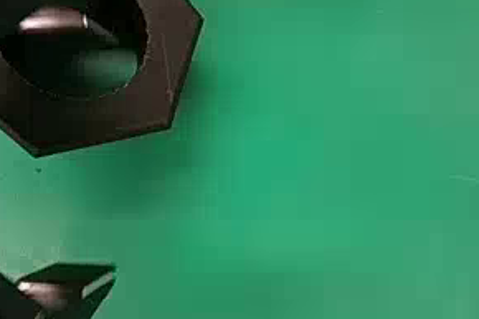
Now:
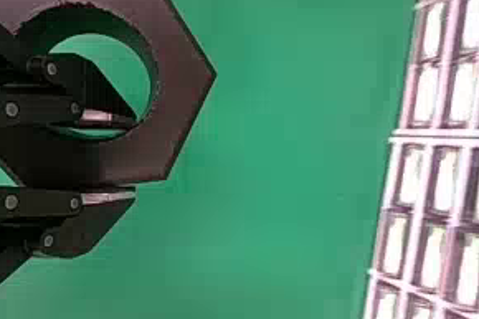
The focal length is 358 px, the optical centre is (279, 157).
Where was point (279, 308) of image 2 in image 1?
[406, 316]
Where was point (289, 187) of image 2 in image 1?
[412, 167]
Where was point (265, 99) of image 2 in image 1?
[378, 59]
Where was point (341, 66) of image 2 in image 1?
[467, 13]
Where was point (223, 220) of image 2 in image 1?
[337, 210]
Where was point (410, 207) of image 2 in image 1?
out of view
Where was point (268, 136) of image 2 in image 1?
[384, 104]
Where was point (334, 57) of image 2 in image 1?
[459, 0]
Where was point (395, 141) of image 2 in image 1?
out of view
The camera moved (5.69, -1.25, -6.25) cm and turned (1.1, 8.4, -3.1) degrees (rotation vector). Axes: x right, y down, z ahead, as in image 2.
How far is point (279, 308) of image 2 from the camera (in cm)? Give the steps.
Same point in image 1: (406, 316)
Lens distortion: small
Without the rotation = (406, 316) rotated by (-1.1, -8.4, 3.1) degrees = (342, 323)
Parallax in x = 342 − 279 = 63 px
Pixels from centre = 342 − 279 = 63 px
Depth = (focal length × move right − pixels from centre × move ahead) / parallax = (358 × 5.69 − 63 × (-6.25)) / 63 = (2037.02 − (-393.75)) / 63 = 2430.77 / 63 = 38.6 cm
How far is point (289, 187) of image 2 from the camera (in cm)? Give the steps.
Same point in image 1: (412, 167)
Lens distortion: small
Without the rotation = (412, 167) rotated by (-1.1, -8.4, 3.1) degrees = (354, 179)
Parallax in x = 354 − 289 = 65 px
Pixels from centre = 354 − 279 = 75 px
Depth = (focal length × move right − pixels from centre × move ahead) / parallax = (358 × 5.69 − 75 × (-6.25)) / 65 = (2037.02 − (-468.75)) / 65 = 2505.77 / 65 = 38.6 cm
